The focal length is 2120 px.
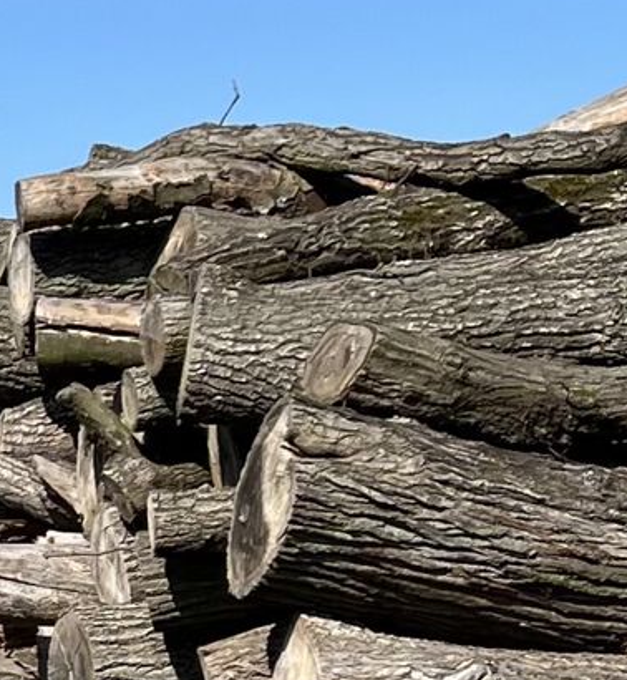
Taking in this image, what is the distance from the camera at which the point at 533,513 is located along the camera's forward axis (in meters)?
5.72

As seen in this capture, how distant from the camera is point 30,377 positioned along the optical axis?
26.9 feet

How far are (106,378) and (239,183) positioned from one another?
33.0 inches

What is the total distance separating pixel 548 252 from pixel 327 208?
98 cm

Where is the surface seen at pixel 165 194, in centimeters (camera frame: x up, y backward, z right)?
(51, -745, -52)

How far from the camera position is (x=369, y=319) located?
655cm

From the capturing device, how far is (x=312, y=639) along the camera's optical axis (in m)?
5.76

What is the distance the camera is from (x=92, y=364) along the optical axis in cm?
738

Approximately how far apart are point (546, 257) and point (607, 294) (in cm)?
27

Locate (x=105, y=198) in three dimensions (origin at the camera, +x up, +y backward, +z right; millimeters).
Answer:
(495, -7451, -729)

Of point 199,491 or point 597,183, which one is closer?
point 199,491

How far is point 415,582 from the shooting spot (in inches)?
222

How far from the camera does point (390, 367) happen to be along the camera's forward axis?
19.4 ft

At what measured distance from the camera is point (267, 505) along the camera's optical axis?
565 cm

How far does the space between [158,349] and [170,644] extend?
95 centimetres

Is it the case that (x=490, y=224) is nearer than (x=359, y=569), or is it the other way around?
(x=359, y=569)

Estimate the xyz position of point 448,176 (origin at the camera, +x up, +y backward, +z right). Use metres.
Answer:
(0.57, -7.46, 0.47)

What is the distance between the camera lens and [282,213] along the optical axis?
7.58 meters

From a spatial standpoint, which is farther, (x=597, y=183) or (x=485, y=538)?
(x=597, y=183)

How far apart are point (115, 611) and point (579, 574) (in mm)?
1688

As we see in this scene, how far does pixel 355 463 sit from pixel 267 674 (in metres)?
1.00
